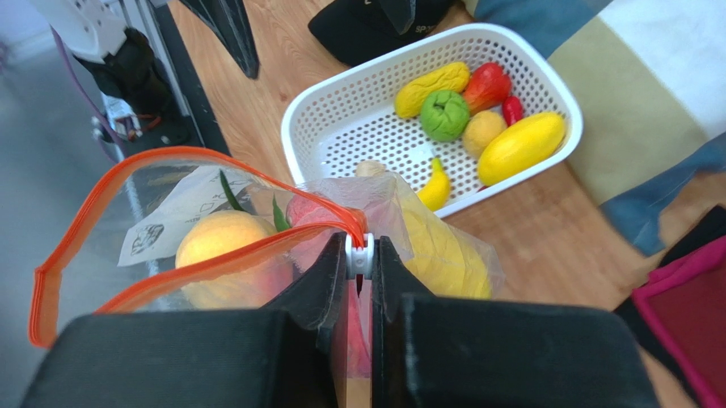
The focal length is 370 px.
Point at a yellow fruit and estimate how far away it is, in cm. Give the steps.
Location: (528, 142)
Edge pixels: (477, 167), (564, 124)
Apparent size = √((564 - 477)² + (167 - 124)²) = 97 px
True size ≈ 11.2 cm
Distance = focal length × true size / apparent size = 370 × 11.2 / 97 = 42.7 cm
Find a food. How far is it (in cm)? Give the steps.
Location: (450, 77)
Edge pixels: (394, 108), (468, 69)
Apparent size = √((468 - 394)² + (108 - 69)²) = 84 px
True size ≈ 12.1 cm
Distance = focal length × true size / apparent size = 370 × 12.1 / 84 = 53.3 cm
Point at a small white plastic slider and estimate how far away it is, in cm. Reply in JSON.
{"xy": [359, 255], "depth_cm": 12.2}
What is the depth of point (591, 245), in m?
0.469
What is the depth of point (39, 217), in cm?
56.0
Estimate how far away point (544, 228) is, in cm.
48.4
